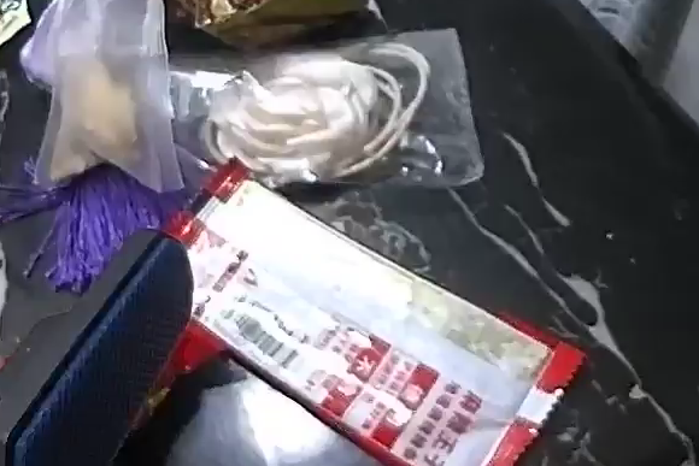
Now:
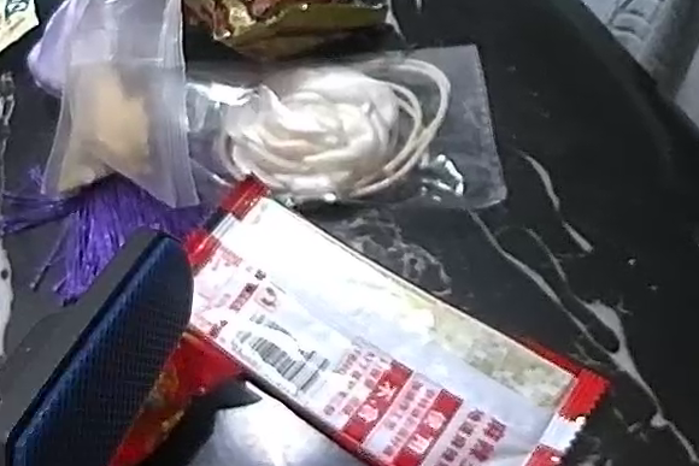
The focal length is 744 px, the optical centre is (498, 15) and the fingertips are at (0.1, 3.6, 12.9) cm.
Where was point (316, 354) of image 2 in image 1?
[297, 331]
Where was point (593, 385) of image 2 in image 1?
[571, 358]
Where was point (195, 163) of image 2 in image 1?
[181, 148]
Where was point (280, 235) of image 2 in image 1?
[262, 216]
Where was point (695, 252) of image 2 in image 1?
[676, 225]
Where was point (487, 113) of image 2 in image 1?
[466, 94]
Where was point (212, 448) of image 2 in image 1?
[197, 425]
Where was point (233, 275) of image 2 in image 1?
[216, 255]
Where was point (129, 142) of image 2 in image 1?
[117, 130]
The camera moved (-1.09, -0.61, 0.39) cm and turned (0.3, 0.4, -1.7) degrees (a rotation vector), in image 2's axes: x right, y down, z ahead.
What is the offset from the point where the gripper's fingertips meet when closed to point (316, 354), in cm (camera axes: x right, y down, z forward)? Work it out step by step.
Same point in image 1: (297, 331)
Lens distortion: too large to triangulate
Depth by eye ≈ 19.7 cm
Right of the camera ≈ -5.3 cm
Down from the camera ≈ 9.9 cm
From the fingertips = (right, down, depth) - fingertips = (-5.3, 9.9, 19.7) - (0.1, 3.6, 12.9) = (-5.4, 6.3, 6.8) cm
Between the fingers? no
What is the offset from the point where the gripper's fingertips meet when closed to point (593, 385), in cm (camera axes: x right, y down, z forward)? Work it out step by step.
Same point in image 1: (571, 358)
Lens distortion: too large to triangulate
Depth by eye ≈ 19.5 cm
Right of the camera ≈ 2.7 cm
Down from the camera ≈ 10.7 cm
From the fingertips = (right, down, depth) - fingertips = (2.7, 10.7, 19.5) - (0.1, 3.6, 12.9) = (2.6, 7.1, 6.6) cm
Between the fingers? no
